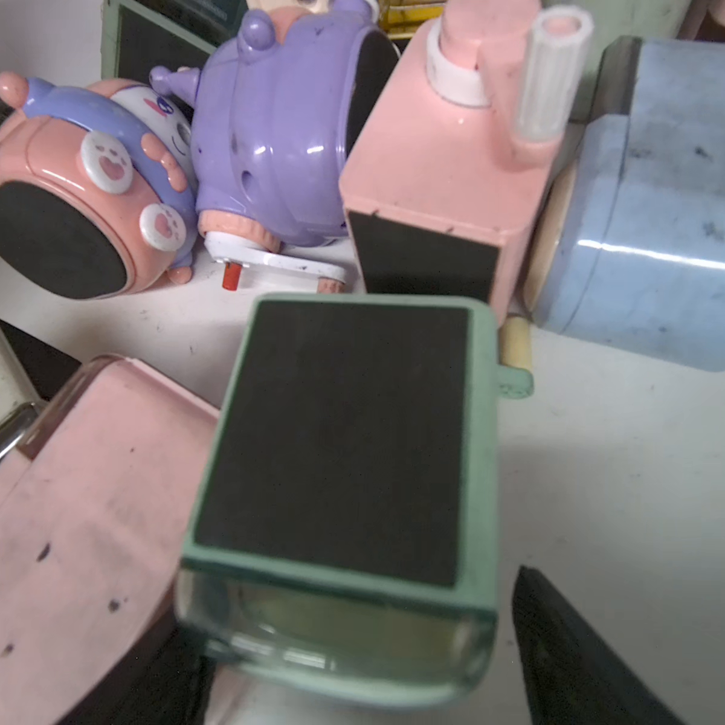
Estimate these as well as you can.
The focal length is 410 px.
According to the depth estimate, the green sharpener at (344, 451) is 6.9 centimeters from the camera.
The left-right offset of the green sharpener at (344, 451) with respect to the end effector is 0.5 centimeters left.
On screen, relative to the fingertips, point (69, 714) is lower.
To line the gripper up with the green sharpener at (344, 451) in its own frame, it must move 4.4 centimeters up.
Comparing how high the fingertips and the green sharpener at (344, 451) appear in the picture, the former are lower.
